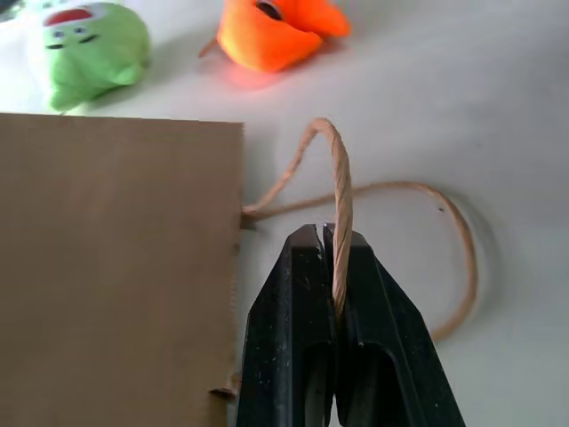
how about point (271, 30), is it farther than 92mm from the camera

yep

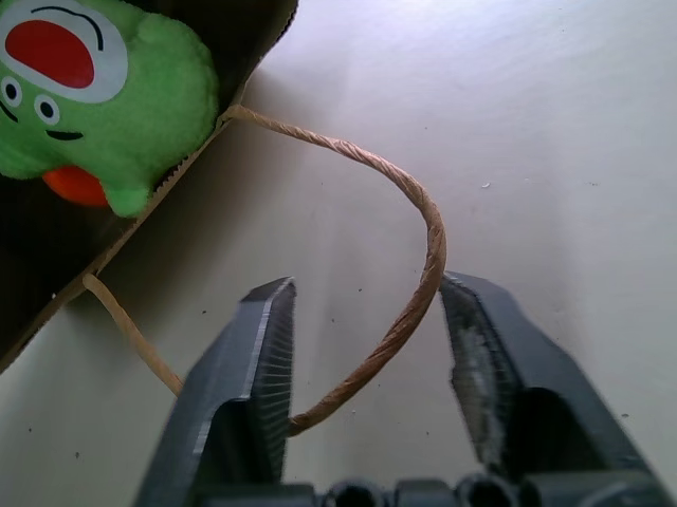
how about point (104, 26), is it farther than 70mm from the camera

yep

